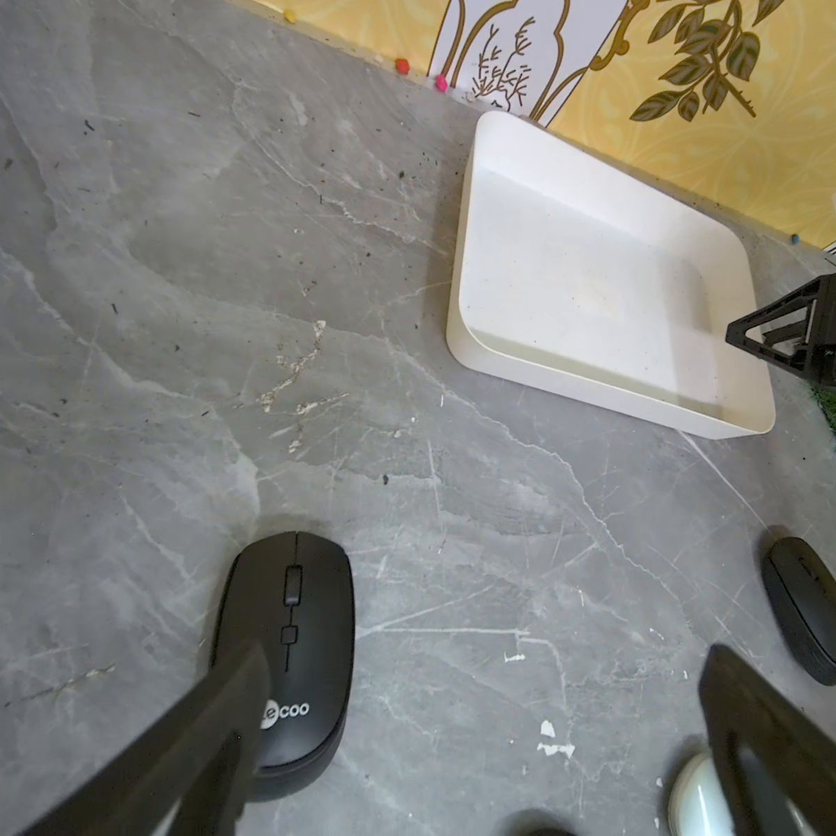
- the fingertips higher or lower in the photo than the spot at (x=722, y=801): Higher
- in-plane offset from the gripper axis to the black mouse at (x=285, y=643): Left: 8.0cm, down: 8.4cm
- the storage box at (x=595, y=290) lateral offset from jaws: Right: 10.0cm
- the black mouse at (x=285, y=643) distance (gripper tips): 13.6cm
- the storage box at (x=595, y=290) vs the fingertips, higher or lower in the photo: Higher
